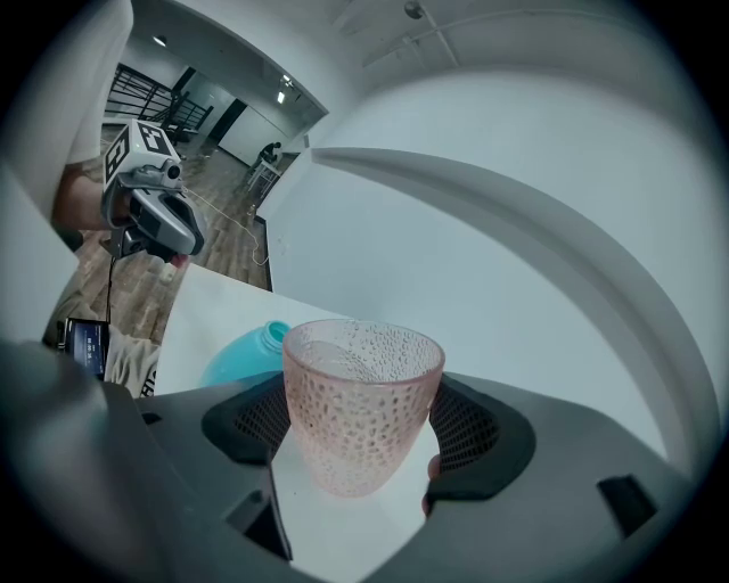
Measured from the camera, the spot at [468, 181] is 0.60 metres away.
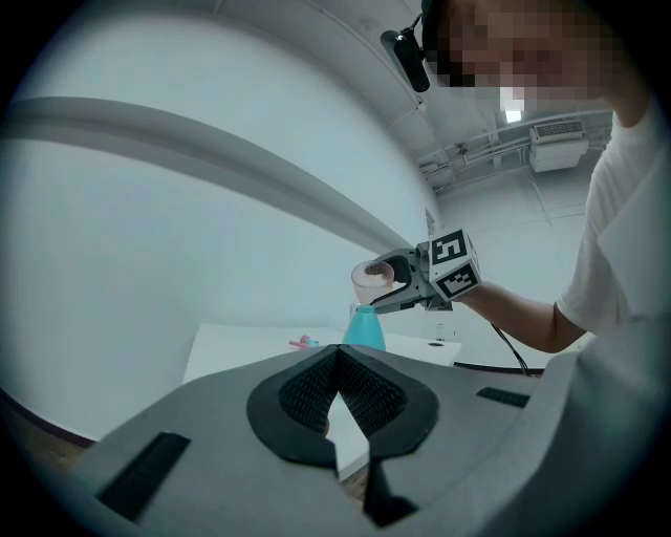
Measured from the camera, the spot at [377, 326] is 0.23 metres away.
